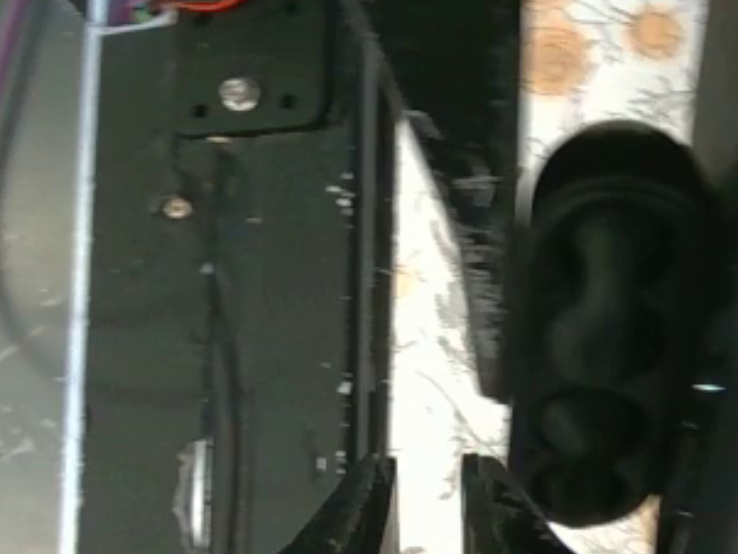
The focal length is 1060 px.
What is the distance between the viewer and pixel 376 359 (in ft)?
1.359

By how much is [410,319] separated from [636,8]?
0.476 feet

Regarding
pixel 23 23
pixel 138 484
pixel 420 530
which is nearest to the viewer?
pixel 420 530

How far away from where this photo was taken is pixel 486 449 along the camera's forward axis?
0.392 m

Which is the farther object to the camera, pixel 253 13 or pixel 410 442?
pixel 253 13

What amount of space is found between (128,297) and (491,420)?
0.166 m

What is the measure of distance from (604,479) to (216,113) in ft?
1.093

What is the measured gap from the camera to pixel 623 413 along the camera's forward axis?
137mm

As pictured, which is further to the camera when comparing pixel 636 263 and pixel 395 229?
pixel 395 229

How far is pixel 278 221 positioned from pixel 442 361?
0.091 meters

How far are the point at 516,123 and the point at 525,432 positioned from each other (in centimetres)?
4.8

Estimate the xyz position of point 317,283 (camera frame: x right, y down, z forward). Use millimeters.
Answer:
(-20, 3, 427)

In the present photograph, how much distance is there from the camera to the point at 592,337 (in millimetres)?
130

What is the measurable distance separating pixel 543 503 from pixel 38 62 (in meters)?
0.406

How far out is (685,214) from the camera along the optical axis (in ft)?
0.404

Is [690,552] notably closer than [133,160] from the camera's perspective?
Yes

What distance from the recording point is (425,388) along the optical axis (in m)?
0.405

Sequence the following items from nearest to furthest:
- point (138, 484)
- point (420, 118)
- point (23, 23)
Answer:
point (420, 118)
point (138, 484)
point (23, 23)

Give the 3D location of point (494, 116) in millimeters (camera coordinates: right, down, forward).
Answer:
(14, -18, 119)

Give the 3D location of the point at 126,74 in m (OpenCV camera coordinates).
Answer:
(-0.104, -0.087, 0.475)

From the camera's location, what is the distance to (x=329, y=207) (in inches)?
16.93

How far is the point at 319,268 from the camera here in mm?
427

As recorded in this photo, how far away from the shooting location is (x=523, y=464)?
15.1cm
